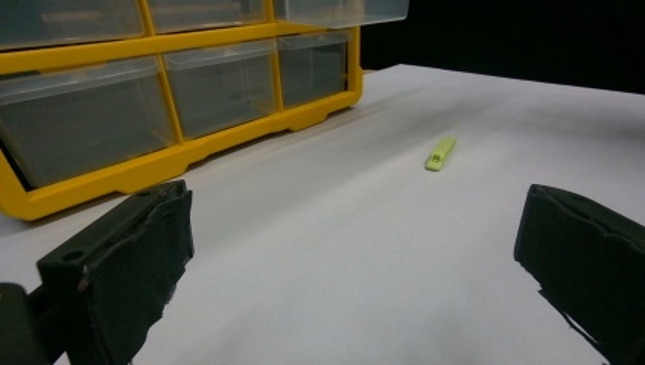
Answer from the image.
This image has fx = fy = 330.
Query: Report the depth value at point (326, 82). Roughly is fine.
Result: 43 cm, roughly.
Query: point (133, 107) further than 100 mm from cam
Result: Yep.
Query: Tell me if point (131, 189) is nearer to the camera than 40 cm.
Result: Yep.
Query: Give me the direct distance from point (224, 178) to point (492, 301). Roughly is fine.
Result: That's roughly 23 cm.
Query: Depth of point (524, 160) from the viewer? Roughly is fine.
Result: Close to 32 cm.
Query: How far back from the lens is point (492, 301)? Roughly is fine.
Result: Approximately 18 cm.
